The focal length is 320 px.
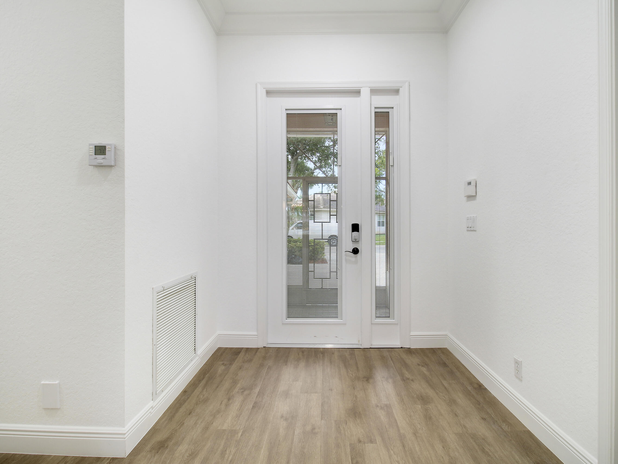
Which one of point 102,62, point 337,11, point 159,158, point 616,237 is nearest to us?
point 616,237

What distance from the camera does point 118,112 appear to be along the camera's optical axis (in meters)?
1.47

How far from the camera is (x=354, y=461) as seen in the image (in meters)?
1.44

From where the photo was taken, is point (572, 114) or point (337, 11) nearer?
point (572, 114)

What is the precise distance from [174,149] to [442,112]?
2.21 metres

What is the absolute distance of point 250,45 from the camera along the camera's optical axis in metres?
2.77

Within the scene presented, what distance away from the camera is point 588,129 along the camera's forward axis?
1291mm

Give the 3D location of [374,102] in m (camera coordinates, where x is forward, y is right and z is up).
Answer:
(2.78, 0.58, 1.15)

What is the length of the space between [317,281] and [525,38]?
2.19m

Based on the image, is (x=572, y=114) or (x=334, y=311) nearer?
(x=572, y=114)

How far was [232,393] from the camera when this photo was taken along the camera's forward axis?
6.72 feet

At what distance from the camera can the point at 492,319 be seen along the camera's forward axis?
2.03m

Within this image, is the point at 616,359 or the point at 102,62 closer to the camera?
the point at 616,359

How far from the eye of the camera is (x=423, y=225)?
2736mm

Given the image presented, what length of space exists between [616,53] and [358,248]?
195 centimetres

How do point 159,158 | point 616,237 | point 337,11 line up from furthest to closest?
point 337,11
point 159,158
point 616,237

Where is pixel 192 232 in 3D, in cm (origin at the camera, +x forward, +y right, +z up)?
(228, -83, 0)

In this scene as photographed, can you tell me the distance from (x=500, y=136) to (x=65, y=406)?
2.78 meters

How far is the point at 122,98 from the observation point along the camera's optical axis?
1.47m

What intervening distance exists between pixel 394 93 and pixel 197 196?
1.90 meters

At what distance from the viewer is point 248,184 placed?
279cm

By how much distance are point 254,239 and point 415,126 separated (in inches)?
67.4

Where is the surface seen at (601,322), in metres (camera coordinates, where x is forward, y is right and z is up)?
(1.23, 1.16, -0.36)
